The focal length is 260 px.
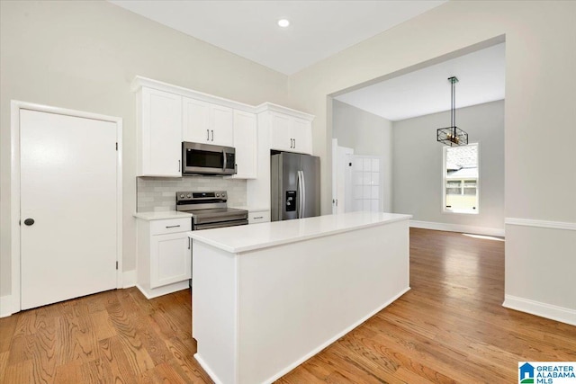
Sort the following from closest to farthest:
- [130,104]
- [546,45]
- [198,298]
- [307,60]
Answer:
[198,298] → [546,45] → [130,104] → [307,60]

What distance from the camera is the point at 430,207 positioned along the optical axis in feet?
24.1

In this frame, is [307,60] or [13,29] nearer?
[13,29]

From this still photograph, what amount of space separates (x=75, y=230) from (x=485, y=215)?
7971 mm

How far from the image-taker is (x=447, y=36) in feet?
9.75

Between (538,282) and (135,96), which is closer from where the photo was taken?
(538,282)

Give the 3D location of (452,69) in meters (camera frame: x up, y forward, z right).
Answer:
(2.11, 4.54, 2.84)

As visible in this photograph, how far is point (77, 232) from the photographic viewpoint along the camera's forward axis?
2.90 metres

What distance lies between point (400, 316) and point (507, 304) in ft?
3.81

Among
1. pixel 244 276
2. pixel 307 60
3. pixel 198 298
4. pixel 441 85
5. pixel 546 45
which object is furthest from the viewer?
pixel 441 85

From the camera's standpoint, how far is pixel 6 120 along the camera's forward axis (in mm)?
2506

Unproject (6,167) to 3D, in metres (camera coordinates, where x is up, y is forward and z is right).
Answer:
(0.23, 2.51, -2.68)

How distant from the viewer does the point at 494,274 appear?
11.9 feet

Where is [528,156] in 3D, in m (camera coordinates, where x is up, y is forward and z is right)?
(0.34, 2.53, 2.31)

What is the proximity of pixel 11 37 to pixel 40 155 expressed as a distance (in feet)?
3.72

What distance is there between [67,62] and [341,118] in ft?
16.4

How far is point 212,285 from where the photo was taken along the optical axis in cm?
168

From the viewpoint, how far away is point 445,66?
14.5ft

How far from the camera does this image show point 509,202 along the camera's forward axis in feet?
8.72

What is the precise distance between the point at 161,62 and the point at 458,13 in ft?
11.8

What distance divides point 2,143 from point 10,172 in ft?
0.90

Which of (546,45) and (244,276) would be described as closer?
(244,276)

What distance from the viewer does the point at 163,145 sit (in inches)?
126
